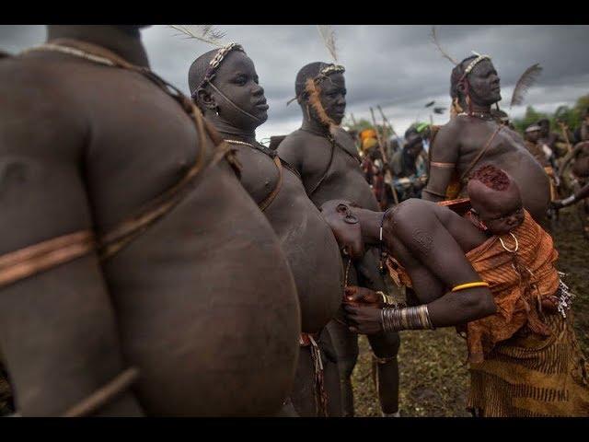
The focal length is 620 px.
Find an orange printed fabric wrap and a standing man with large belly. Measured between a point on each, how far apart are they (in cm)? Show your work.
Orange printed fabric wrap: pixel (513, 286), depth ≈ 164.0 cm
Standing man with large belly: pixel (282, 212), depth ≈ 154.6 cm
Difference across the image ≈ 64.1 cm
Depth difference = 164.0 - 154.6 = 9.4 cm
Total distance = sqrt(difference across the image^2 + depth difference^2) = sqrt(64.1^2 + 9.4^2) = 64.8 cm
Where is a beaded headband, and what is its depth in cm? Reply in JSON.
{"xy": [324, 75], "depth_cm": 239.0}
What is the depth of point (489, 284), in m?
1.632
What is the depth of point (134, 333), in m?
0.974
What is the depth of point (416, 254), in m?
1.649
